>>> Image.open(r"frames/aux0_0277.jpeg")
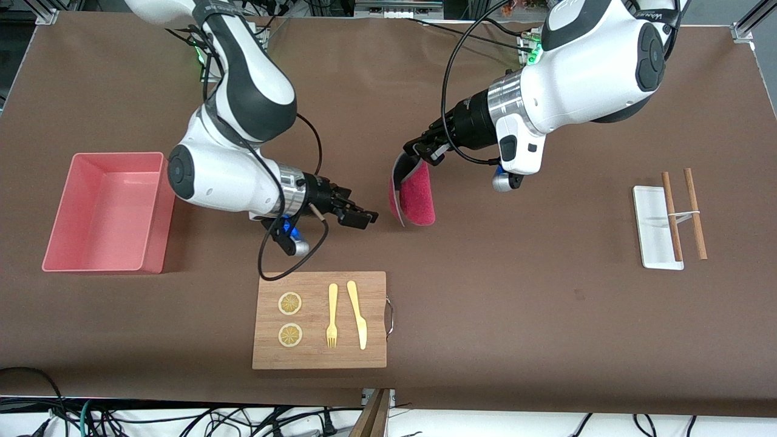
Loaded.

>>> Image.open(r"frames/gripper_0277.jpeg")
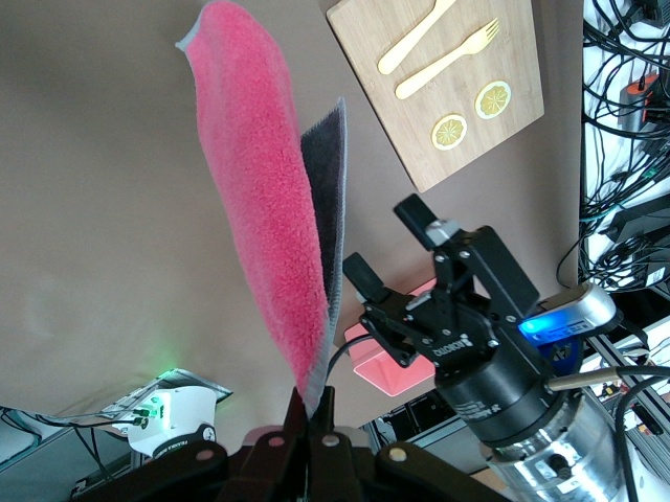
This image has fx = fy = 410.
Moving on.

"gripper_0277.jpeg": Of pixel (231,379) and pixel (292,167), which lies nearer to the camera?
pixel (292,167)
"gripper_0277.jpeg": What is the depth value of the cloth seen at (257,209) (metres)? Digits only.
0.153
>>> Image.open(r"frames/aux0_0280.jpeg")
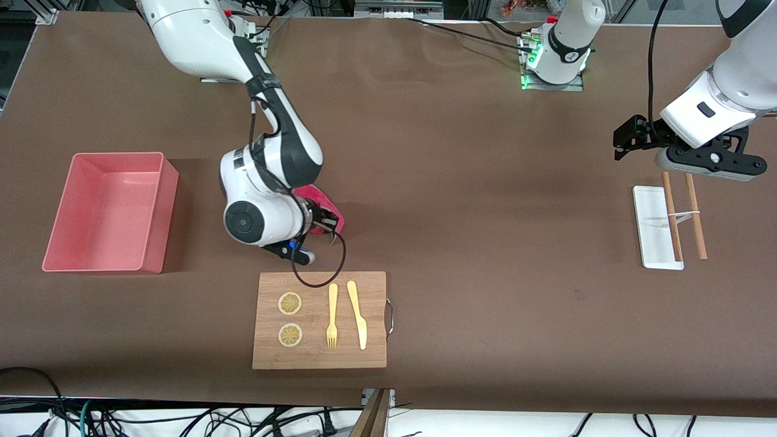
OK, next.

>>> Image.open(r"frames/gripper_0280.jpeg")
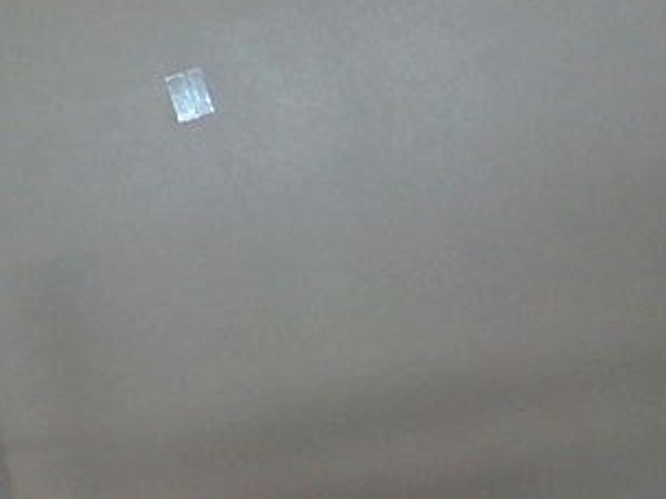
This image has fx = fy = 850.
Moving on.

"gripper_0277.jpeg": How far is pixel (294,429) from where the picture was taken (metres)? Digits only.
0.126
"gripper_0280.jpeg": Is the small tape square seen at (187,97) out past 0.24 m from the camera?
Yes.
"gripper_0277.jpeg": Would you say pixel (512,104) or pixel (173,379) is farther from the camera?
pixel (173,379)
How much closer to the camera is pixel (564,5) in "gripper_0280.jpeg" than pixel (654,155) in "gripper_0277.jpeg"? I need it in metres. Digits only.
0.303
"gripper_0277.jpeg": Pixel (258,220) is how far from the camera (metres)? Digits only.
0.152
